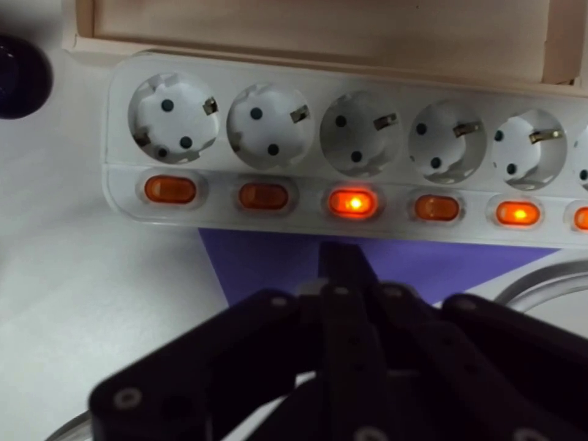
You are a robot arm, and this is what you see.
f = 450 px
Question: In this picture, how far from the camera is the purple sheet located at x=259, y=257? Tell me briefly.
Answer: About 246 mm from the camera.

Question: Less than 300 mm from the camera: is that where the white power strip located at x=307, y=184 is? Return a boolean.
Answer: True

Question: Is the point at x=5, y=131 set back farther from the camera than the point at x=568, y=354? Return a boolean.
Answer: True

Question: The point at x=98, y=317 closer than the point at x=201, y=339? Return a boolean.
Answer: False

